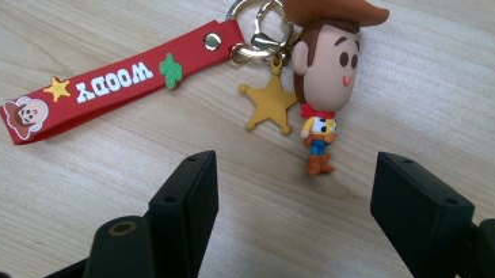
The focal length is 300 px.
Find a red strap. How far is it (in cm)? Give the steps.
Pixel: (77, 98)
Endpoints: (6, 126), (238, 32)
Size in the image = sqrt((238 - 6)**2 + (126 - 32)**2) = 250 px
Physical size ~ 10.5 cm
Distance = focal length * physical size / size in the image = 300 * 10.5 / 250 = 12.6 cm
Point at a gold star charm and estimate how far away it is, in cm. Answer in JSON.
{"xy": [274, 101], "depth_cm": 13.0}
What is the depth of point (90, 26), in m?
0.14
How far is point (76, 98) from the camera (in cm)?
12.3
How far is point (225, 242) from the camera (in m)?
0.14
